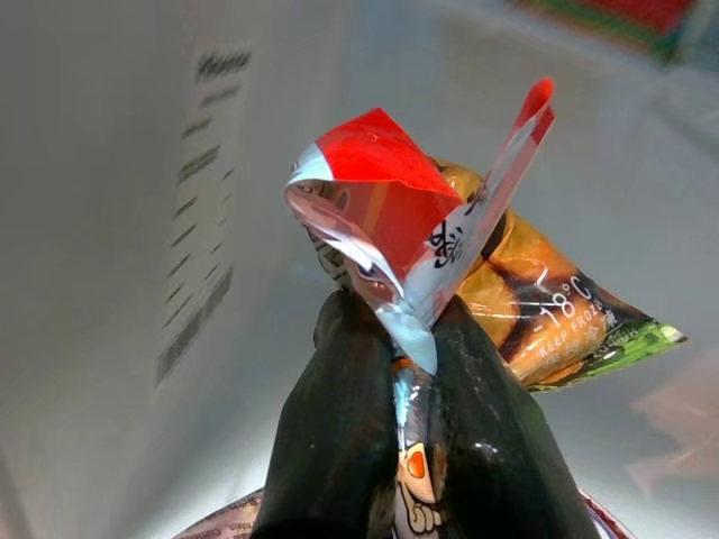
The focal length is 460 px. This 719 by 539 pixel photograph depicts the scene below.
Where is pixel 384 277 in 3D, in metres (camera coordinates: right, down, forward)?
(0.004, 0.002, 0.071)

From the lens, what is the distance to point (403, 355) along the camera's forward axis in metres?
0.069

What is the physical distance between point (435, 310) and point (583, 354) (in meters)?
0.041

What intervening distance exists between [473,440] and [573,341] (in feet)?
0.150

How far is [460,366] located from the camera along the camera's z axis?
65 millimetres

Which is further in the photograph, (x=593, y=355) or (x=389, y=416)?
(x=593, y=355)

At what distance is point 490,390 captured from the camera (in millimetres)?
61

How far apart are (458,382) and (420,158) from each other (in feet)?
0.144

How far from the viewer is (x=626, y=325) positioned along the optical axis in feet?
0.318

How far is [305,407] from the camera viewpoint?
6.1 cm

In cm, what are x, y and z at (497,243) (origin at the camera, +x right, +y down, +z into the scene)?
(3.1, -0.4, 10.2)

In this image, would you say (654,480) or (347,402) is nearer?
(347,402)

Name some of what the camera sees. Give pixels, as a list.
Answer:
- white fridge wall [125, 224]

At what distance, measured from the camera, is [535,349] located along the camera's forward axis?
90 millimetres

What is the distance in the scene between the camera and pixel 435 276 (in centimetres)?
7.4

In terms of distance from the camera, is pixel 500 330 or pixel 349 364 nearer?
pixel 349 364

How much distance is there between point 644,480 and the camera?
0.255 m
